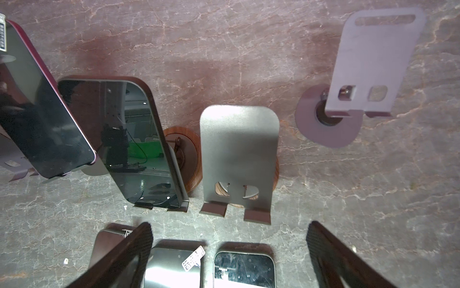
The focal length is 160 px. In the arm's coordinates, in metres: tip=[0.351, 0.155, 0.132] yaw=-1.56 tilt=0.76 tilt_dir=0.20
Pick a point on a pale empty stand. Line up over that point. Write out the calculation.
Pale empty stand: pixel (368, 69)
Spot straight below the gripper: (241, 208)
Gap right in the image: about 0.123 m
Gap up in the image: about 0.119 m
Image right, in the arm's axes = (cos(yaw), sin(yaw)) = (cos(-1.56), sin(-1.56)) = (0.011, -1.000)
Image up, in the arm's axes = (-sin(yaw), cos(yaw)) = (1.000, 0.011)
Move = gap right * image right + gap up * image up = 0.123 * (0.011, -1.000) + 0.119 * (1.000, 0.011) = (0.120, -0.122) m
Target = tip + move = (0.351, 0.155) + (0.120, -0.122) = (0.471, 0.033) m
Distance to move = sqrt(0.120^2 + (-0.122)^2) = 0.171 m
Already lined up (within 0.02 m)? 0.171 >= 0.02, so no
